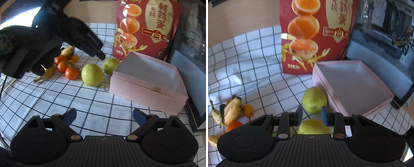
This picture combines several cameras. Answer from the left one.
Question: Which one's further back, the tabletop at (54, 92) or the point at (122, 47)?
Answer: The point at (122, 47)

Question: Can you tell how far the point at (60, 135) is from the camera in millimetres?
Answer: Roughly 54 mm

Question: Give me the depth of the red printed pouch at (145, 28). In millimetres, please.
Answer: Roughly 301 mm

Question: distance from camera to the point at (79, 25) in millimetres?
Answer: Roughly 116 mm

Question: In the actual world, the point at (120, 124) is how far from the red printed pouch at (145, 28) in millimetres?
Answer: Roughly 349 mm

Question: From where this photo was taken, how far away is the point at (152, 53) in millimetres?
Answer: Roughly 343 mm

Question: Which one is more distant from the lens: the point at (120, 124) or the point at (119, 147)?
Answer: The point at (120, 124)

Question: What's the depth to the point at (119, 71) in millimetres?
Answer: Roughly 252 mm

